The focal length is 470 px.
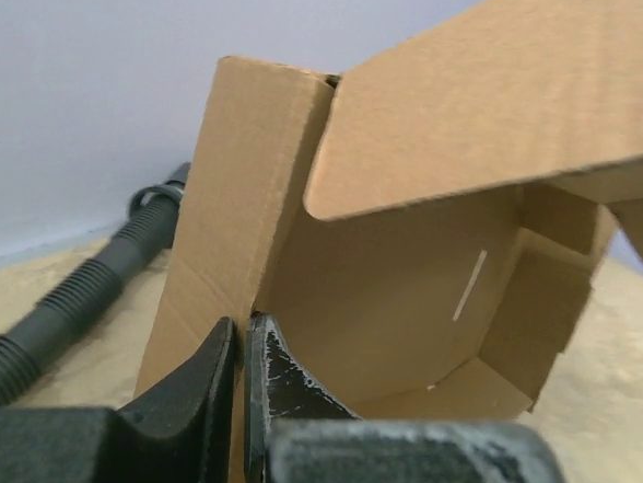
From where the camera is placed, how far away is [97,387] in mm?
358

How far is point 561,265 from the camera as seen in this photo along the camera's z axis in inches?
13.88

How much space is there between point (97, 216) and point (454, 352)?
0.398 meters

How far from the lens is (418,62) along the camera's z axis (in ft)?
0.360

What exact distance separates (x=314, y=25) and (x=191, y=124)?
193 mm

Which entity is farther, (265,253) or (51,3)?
(51,3)

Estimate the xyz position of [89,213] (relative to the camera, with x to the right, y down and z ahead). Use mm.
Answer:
(-260, -32, 501)

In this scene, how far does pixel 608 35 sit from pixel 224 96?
0.332ft

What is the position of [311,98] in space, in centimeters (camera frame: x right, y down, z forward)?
(-0.3, -3.7, 12.1)

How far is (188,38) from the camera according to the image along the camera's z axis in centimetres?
46.9

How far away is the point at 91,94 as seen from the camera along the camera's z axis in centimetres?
43.2

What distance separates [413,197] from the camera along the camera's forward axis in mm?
98

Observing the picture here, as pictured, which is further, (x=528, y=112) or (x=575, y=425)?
(x=575, y=425)

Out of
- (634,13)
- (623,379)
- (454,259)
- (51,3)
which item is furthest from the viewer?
(623,379)

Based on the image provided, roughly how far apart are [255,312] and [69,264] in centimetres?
39.3

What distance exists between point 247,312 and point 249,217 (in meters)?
0.027

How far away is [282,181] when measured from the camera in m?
0.124

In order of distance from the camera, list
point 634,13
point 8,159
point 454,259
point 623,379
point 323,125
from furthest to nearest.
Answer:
point 623,379, point 8,159, point 454,259, point 323,125, point 634,13

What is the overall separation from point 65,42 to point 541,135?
17.00 inches

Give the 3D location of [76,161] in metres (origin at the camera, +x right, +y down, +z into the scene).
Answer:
(-0.253, -0.082, 0.459)

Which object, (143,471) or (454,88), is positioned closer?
(143,471)

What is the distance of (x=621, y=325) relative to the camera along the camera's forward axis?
0.565m

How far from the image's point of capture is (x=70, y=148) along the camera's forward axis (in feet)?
1.467
